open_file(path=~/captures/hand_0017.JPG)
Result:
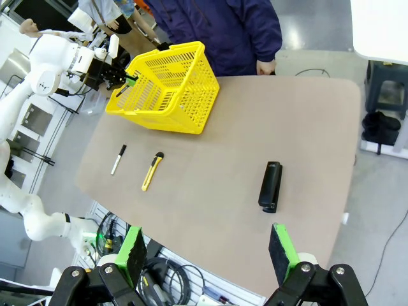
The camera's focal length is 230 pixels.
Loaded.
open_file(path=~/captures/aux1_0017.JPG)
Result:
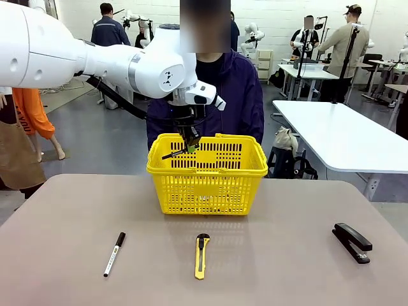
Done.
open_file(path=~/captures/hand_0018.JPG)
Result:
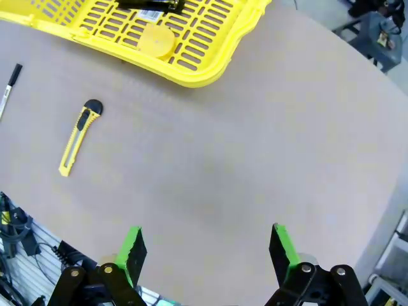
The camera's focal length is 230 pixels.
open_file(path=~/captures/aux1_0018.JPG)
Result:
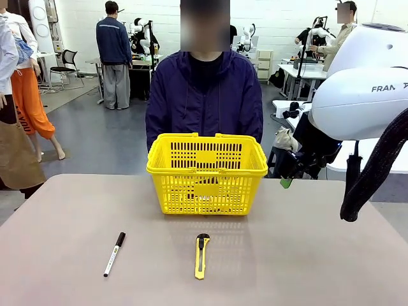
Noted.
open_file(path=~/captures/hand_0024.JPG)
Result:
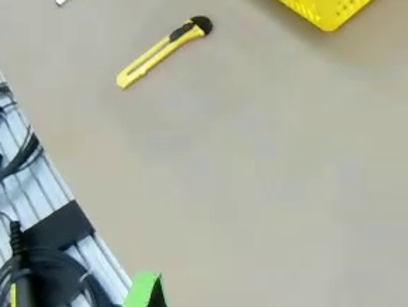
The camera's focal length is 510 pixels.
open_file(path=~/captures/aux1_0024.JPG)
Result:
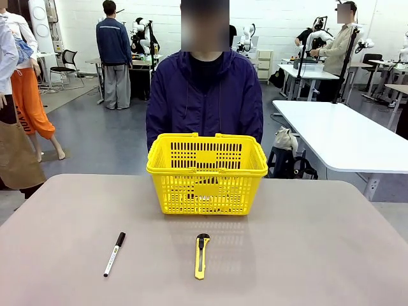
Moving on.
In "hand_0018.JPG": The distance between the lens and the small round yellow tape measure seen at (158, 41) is 32.1 cm.
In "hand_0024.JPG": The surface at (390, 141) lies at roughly 51.5 cm from the camera.
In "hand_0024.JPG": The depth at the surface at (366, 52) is 57.2 cm.
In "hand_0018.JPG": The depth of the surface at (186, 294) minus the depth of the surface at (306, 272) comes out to 29.5 cm.
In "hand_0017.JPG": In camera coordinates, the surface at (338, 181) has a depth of 46.4 cm.
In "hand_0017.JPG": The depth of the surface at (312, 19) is 182.9 cm.
